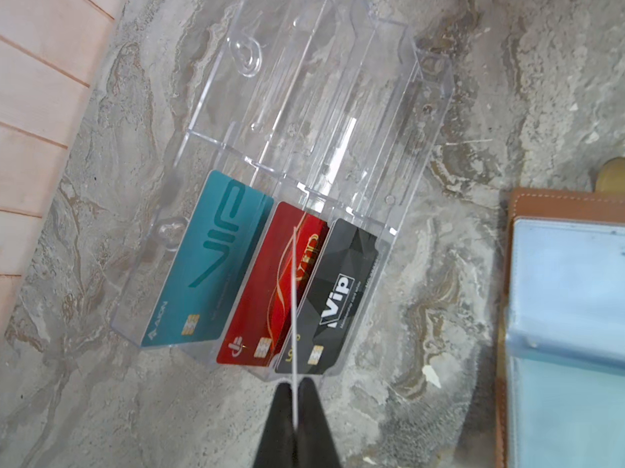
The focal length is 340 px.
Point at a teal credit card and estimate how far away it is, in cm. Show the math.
Position in the image: (192, 310)
Edge pixels: (179, 343), (242, 183)
Apparent size = sqrt((242 - 179)**2 + (343 - 183)**2) = 172 px
True size ~ 8.6 cm
Depth = focal length * true size / apparent size = 340 * 8.6 / 172 = 17.0 cm
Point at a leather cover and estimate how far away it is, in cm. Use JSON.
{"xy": [612, 208], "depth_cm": 17.7}
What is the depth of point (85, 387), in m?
0.29
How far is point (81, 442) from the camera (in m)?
0.28
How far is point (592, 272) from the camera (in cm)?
17.4
